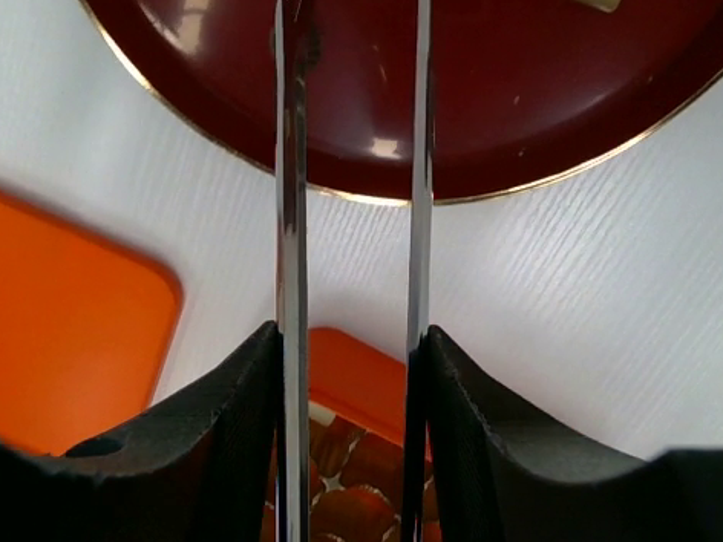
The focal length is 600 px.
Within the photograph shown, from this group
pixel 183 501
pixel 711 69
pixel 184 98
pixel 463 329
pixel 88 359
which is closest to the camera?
pixel 183 501

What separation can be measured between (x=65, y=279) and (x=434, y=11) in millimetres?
236

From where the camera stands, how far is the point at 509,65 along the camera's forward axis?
9.72 inches

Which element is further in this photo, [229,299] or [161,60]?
[229,299]

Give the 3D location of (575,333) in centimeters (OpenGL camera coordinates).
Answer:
(10.7, -3.1, -29.9)

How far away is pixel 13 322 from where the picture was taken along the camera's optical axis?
343 mm

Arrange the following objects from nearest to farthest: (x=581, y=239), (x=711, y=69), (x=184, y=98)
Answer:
(x=711, y=69)
(x=184, y=98)
(x=581, y=239)

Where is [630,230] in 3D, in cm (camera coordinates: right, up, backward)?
(12.3, 1.9, -27.4)

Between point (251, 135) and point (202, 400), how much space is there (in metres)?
0.191

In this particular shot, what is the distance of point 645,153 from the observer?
0.848ft

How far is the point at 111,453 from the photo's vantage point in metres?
0.067

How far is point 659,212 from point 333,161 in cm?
14.9

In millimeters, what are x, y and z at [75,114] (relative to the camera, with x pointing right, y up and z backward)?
(-138, 76, -286)

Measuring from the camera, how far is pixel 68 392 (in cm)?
36.1

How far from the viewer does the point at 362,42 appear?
25.1cm

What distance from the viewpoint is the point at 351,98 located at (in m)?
0.261

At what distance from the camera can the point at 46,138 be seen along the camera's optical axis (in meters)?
0.293

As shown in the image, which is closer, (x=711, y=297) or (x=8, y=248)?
(x=711, y=297)

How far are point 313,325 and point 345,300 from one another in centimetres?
2.3

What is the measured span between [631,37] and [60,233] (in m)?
0.286

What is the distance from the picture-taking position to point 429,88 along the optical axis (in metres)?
0.251

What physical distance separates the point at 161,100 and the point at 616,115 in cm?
18.8
